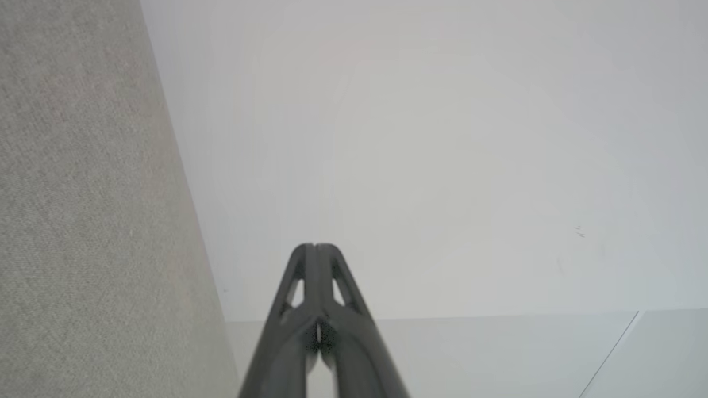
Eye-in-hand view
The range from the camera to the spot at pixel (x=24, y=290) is 161 mm.
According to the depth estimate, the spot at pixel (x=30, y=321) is 164 mm from the camera.
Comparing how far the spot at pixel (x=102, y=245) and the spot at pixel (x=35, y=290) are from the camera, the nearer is the spot at pixel (x=35, y=290).
